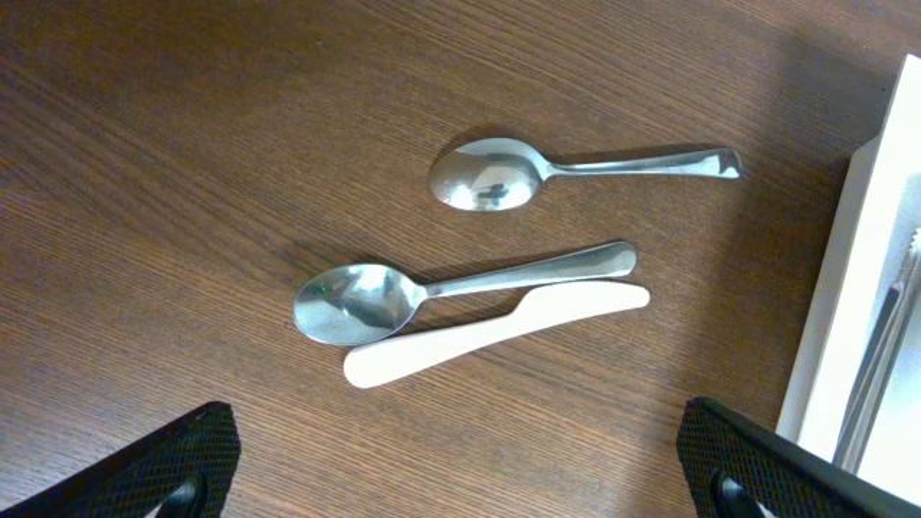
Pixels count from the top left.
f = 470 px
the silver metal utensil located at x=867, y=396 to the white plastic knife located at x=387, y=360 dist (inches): 10.9
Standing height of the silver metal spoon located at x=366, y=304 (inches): 1.0
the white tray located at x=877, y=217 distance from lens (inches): 9.3
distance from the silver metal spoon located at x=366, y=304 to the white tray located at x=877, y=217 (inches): 10.5
